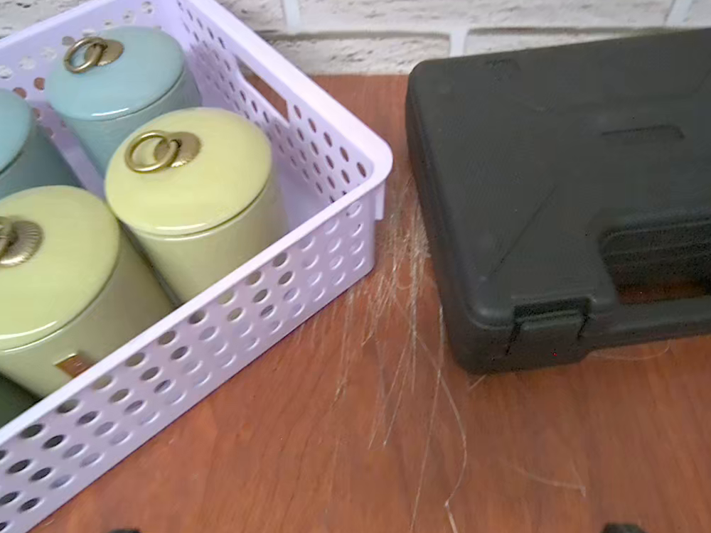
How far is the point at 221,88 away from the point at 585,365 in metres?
0.313

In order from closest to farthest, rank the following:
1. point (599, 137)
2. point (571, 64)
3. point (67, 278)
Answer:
point (67, 278), point (599, 137), point (571, 64)

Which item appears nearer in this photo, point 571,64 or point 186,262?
point 186,262

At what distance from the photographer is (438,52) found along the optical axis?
1.374 feet

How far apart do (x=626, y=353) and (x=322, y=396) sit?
16.7cm

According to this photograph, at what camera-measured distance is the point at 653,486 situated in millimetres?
217

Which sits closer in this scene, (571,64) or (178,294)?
(178,294)

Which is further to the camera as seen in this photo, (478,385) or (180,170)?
(478,385)

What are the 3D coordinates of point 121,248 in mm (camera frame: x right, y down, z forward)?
(-108, -7, 228)

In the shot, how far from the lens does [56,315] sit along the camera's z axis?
0.680ft

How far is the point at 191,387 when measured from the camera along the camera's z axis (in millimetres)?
245

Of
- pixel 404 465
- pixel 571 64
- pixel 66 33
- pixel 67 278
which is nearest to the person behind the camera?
pixel 67 278

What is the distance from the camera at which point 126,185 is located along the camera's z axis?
0.231 meters

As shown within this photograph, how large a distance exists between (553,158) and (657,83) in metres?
0.096

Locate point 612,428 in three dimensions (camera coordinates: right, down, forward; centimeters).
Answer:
(13.0, 7.7, 23.3)

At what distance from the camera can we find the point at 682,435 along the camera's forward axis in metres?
0.228

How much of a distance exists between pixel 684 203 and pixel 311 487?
22.7 centimetres

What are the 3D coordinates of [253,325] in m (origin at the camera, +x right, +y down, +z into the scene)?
(-0.052, 0.028, 0.246)

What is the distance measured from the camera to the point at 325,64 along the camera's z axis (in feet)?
1.447

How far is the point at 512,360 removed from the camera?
0.767 feet

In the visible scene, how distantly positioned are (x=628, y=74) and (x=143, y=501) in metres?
0.349

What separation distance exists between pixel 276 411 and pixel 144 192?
0.399 ft

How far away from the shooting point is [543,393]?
24.6 cm
